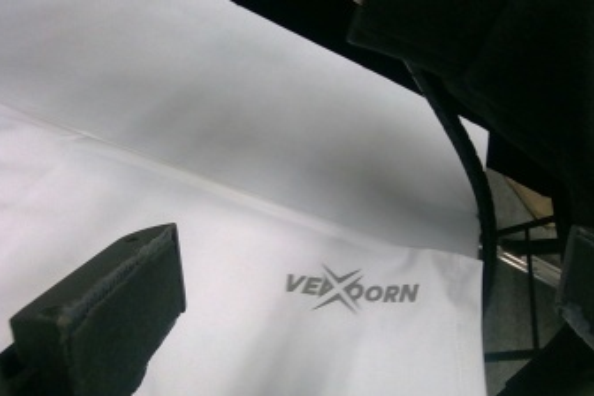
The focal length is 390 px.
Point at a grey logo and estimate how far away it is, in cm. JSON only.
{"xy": [335, 287], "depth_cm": 19.1}
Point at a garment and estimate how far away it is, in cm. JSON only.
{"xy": [578, 75], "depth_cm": 16.9}
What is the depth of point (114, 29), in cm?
25.5
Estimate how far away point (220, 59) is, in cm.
27.6
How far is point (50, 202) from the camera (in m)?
0.166
